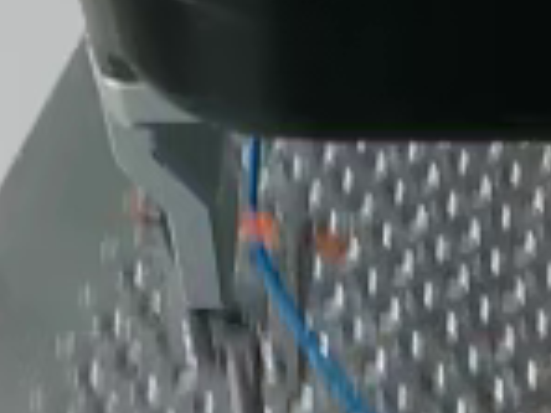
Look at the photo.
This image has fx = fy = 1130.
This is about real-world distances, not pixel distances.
Operator: How far is pixel [314, 236] located from pixel [314, 362]?
Robot: 0.051 meters
Operator: Estimate how far from the lens pixel [135, 411] is.
Robot: 0.373 meters
Operator: What's the 3D distance pixel [106, 262] to pixel [206, 381]?
Robot: 0.060 meters
Operator: i need the depth for pixel [206, 381]
Robot: 0.378 meters
Operator: What's the camera's distance to pixel [68, 106]?
Robot: 0.446 meters
